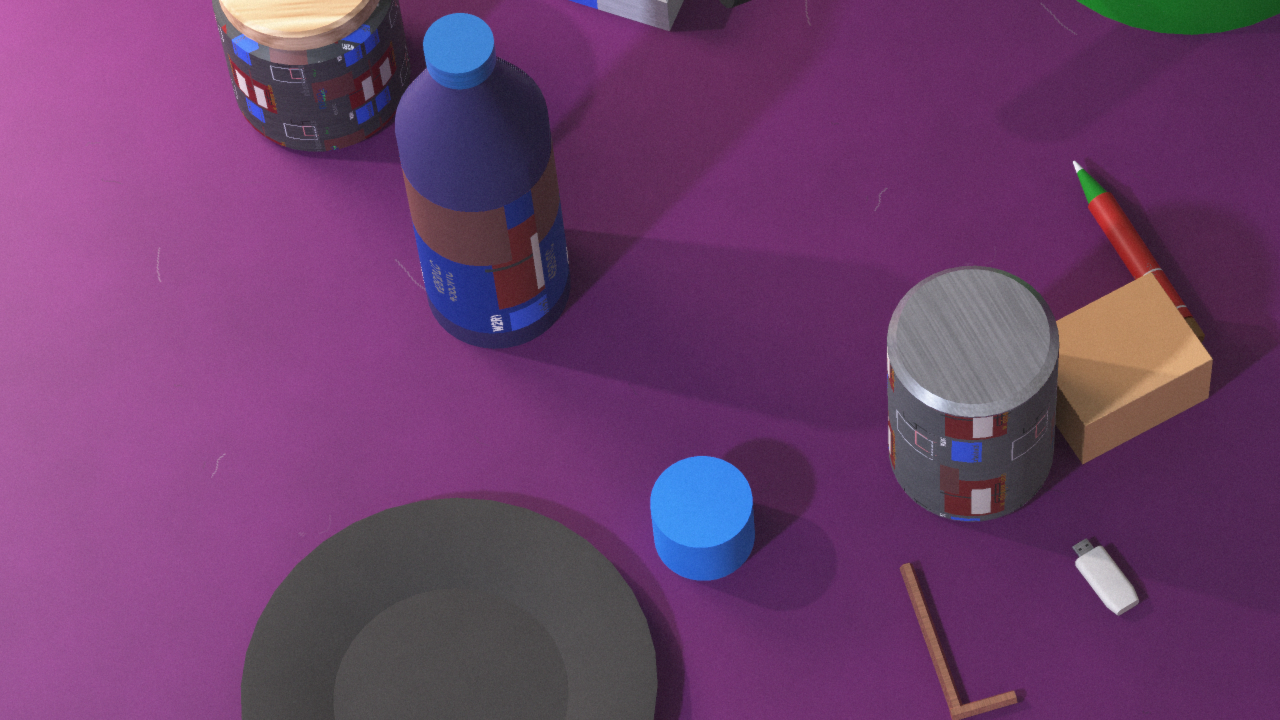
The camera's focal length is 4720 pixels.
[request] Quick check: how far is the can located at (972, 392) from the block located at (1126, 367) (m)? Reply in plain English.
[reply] roughly 0.11 metres
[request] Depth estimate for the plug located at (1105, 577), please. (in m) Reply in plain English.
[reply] 2.08 metres, roughly.
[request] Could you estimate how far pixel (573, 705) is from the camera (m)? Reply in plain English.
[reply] The depth is 2.07 metres.
